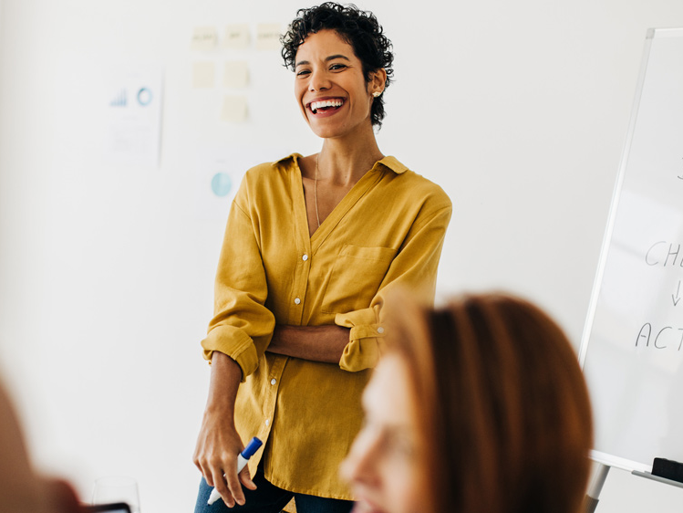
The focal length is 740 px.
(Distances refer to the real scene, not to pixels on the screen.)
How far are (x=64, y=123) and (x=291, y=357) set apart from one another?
2076 millimetres

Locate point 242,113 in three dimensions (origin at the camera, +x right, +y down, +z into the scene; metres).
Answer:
(-0.36, -0.52, 2.70)

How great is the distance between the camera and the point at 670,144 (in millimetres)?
1777

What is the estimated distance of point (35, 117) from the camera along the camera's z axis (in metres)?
3.26

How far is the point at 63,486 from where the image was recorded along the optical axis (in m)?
0.40

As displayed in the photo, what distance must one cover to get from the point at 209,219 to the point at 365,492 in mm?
2191

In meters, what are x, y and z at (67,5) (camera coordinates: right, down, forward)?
(-1.17, -1.07, 3.12)

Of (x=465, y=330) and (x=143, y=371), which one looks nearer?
(x=465, y=330)

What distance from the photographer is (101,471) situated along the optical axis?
3.15 meters

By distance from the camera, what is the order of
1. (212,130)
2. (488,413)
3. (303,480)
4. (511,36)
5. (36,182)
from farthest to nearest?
(36,182) > (212,130) > (511,36) > (303,480) > (488,413)

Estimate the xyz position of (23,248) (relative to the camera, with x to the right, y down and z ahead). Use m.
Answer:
(-1.45, -0.04, 3.34)

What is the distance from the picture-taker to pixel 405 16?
2.41m

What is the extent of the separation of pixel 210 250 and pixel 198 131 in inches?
17.9

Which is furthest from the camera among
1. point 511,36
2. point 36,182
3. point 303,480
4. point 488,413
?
point 36,182

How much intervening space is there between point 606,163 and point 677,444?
2.62 feet

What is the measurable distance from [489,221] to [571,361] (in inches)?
63.9

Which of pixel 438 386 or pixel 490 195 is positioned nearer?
pixel 438 386

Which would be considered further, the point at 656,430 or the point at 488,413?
the point at 656,430

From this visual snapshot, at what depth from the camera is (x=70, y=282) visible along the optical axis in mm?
3220

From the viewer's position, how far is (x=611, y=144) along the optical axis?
209 cm

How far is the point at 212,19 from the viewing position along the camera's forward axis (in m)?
2.76

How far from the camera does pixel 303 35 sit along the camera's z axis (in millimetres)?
1698

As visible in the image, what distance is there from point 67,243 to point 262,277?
6.29ft
